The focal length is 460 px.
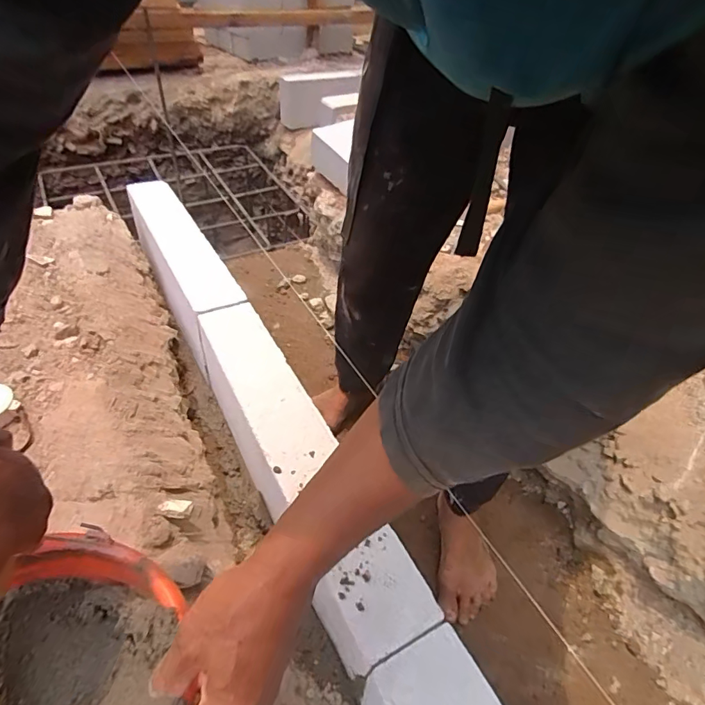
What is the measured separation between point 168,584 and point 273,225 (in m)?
1.951

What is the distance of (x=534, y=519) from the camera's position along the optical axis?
0.805 metres

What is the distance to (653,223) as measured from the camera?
19.6 centimetres

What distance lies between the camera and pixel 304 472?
60.3 centimetres

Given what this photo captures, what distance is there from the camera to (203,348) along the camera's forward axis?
87.4cm

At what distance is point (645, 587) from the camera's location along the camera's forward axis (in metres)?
0.709

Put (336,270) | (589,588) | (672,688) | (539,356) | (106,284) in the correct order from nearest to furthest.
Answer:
(539,356) < (672,688) < (589,588) < (106,284) < (336,270)

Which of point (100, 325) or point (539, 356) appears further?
point (100, 325)

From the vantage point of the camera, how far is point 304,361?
105.7 centimetres

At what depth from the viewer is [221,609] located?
0.909 feet

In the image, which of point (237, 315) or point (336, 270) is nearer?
point (237, 315)

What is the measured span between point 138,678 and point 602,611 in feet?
2.133

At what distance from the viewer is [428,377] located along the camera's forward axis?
269 millimetres

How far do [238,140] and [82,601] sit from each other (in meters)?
1.969

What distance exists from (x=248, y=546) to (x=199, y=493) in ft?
0.343

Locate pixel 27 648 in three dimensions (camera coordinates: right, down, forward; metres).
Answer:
(-0.268, 0.244, 0.382)

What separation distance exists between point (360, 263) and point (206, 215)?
5.733 ft

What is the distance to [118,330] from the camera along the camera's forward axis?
2.643 feet

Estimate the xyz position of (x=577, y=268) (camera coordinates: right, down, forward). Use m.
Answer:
(0.108, -0.041, 0.224)

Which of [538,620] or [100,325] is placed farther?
[100,325]

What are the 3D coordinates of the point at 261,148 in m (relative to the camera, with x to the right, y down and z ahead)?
(-0.399, -0.892, 2.028)

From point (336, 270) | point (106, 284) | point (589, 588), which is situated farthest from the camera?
point (336, 270)

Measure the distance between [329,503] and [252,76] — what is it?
2053 mm
